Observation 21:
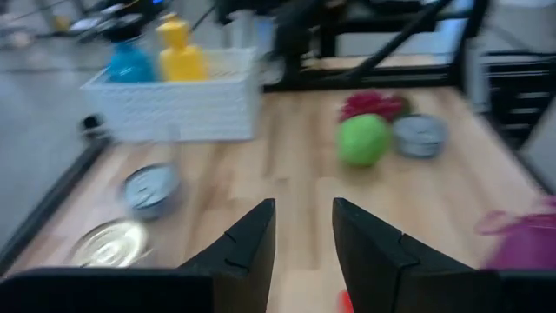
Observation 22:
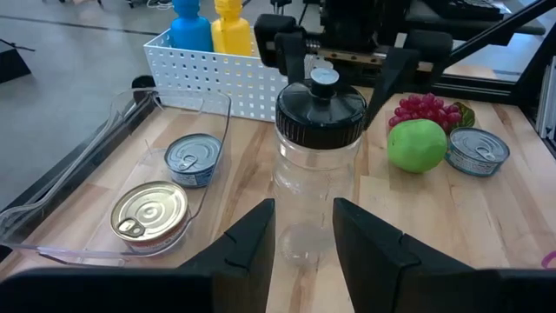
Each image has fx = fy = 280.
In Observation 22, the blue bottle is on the left.
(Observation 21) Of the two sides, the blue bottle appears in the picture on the left.
